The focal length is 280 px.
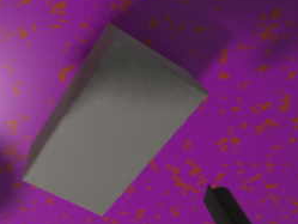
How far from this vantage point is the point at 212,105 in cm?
20.1

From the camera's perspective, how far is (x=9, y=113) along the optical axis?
170mm

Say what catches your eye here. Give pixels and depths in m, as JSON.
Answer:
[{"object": "block", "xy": [110, 121], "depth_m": 0.148}]

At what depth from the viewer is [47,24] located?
0.150m

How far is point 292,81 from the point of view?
206 mm

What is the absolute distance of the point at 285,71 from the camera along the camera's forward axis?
20.1 centimetres
